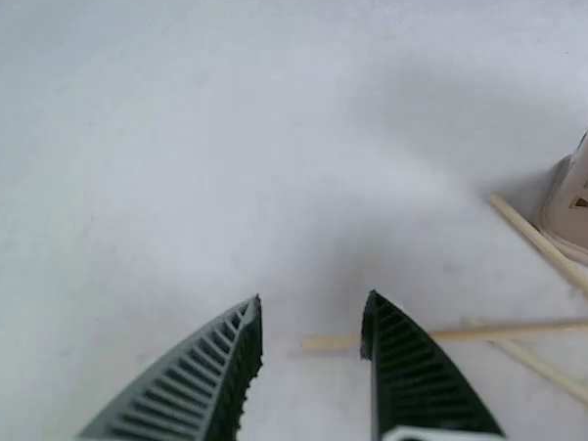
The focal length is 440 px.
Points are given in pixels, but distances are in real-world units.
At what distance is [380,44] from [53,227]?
0.254m

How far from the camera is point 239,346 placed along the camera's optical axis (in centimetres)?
10.9

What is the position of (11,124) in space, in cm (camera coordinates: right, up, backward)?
(-20.2, 6.8, -31.3)

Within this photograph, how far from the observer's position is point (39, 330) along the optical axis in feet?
0.721

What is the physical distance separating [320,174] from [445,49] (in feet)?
0.469

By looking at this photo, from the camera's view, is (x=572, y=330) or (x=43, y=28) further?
(x=43, y=28)

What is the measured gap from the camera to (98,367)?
0.205 metres

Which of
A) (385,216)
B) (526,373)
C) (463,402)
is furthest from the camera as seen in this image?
(385,216)

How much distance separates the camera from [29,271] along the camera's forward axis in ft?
0.788

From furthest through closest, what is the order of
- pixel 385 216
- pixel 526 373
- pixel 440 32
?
1. pixel 440 32
2. pixel 385 216
3. pixel 526 373

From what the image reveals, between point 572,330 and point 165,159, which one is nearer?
point 572,330

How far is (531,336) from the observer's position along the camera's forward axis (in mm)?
196

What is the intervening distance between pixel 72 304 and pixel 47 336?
0.061 ft

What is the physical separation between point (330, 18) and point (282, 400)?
0.955 ft

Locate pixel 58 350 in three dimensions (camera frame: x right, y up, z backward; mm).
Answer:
(-114, -63, -212)

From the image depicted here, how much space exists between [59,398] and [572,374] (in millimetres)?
223

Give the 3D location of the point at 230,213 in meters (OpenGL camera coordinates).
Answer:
(-0.036, 0.004, -0.250)

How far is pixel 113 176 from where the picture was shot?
0.901 feet

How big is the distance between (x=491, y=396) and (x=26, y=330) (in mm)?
219

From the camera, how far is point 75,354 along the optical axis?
0.690ft

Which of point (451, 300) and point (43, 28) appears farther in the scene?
point (43, 28)

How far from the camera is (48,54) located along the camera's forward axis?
1.181 ft

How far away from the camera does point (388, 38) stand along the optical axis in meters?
0.331
